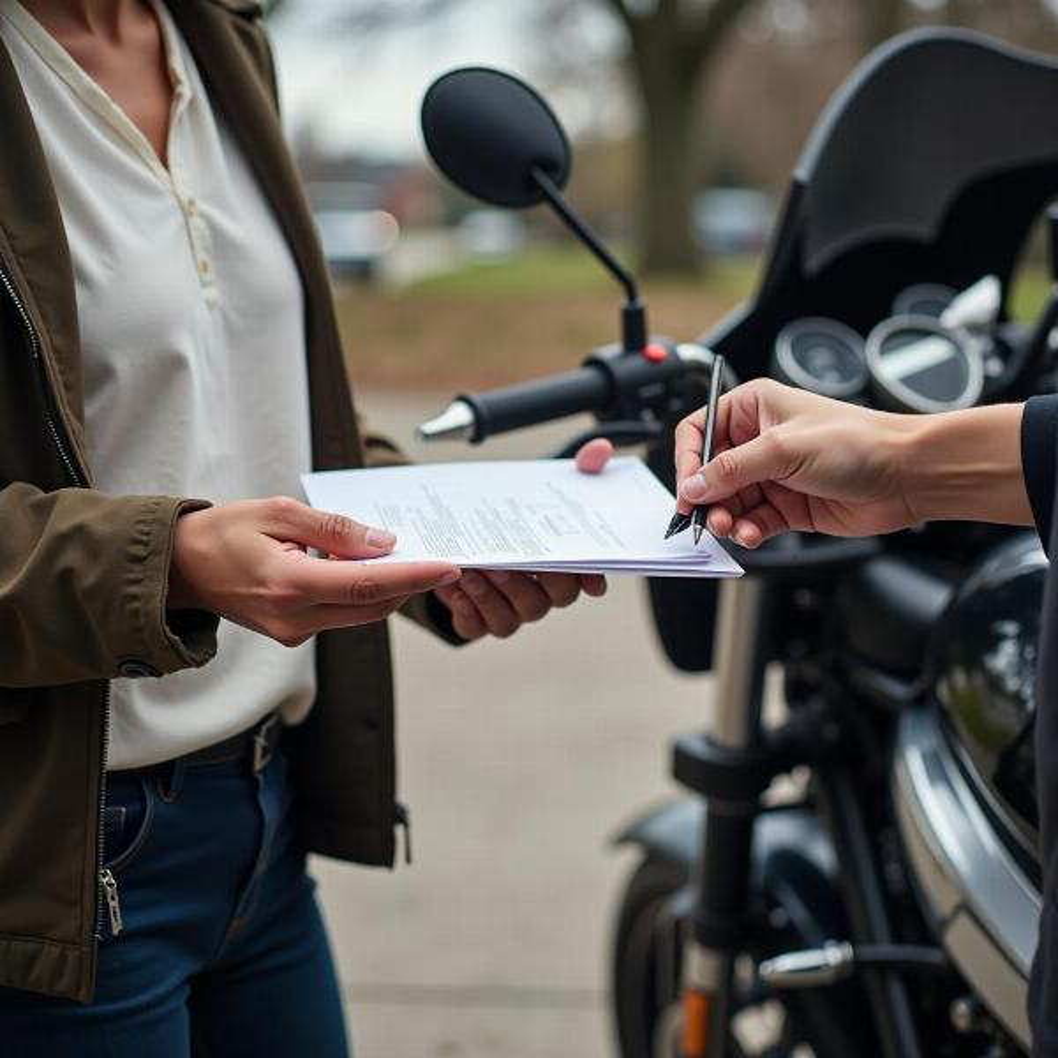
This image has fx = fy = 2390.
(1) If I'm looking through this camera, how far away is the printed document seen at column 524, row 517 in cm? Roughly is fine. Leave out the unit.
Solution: 157
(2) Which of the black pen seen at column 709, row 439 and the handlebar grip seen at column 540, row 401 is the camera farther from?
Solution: handlebar grip
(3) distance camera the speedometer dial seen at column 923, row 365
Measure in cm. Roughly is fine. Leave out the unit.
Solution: 189
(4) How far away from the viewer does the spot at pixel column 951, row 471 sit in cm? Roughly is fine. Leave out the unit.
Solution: 146
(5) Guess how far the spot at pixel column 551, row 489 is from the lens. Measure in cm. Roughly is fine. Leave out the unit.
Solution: 164
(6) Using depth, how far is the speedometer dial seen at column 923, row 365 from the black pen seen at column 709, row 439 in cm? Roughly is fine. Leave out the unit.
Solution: 41
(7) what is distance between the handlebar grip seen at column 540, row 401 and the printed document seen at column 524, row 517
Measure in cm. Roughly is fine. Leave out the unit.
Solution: 21
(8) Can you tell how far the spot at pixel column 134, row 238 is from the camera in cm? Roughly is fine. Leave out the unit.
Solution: 159
